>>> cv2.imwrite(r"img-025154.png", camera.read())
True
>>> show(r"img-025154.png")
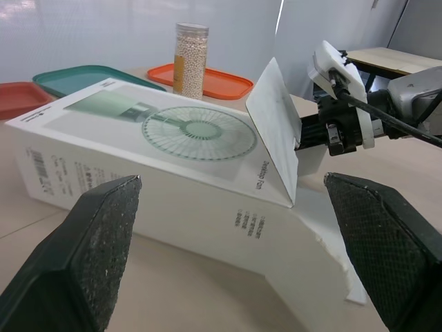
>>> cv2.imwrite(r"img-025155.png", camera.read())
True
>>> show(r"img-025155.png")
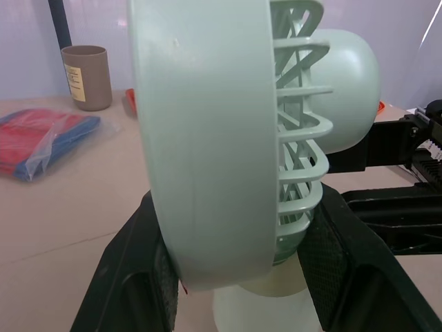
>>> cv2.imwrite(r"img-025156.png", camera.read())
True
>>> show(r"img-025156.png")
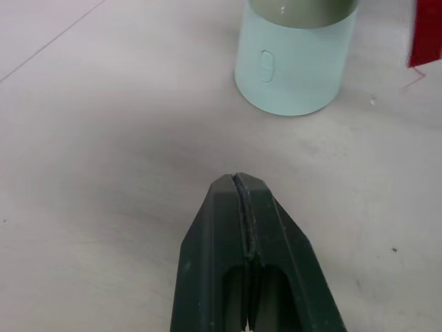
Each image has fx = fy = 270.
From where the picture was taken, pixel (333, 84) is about 18.3 cm away.
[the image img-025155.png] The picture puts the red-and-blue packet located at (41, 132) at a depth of 35.9 cm.
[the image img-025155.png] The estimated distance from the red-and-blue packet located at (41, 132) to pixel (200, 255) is 38.4 cm.
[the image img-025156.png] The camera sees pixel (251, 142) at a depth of 17.9 cm.
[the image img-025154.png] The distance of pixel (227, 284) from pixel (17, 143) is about 20.9 cm.
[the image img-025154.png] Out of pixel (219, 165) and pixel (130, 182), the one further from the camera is pixel (219, 165).
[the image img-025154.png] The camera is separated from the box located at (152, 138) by 23.1 cm.
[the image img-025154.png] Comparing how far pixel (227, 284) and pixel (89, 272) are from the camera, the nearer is pixel (89, 272).
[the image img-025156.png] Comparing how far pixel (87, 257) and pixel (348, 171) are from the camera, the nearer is pixel (87, 257).
